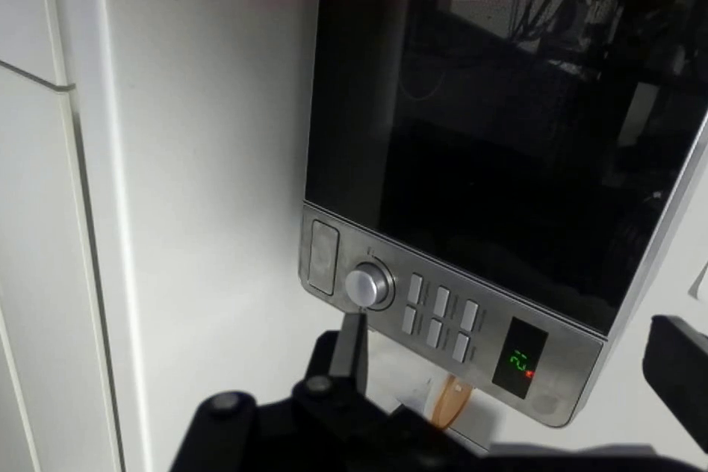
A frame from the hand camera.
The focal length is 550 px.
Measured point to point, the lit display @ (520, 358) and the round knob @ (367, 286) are 0.11 m apart.
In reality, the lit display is 0.02 m wide.
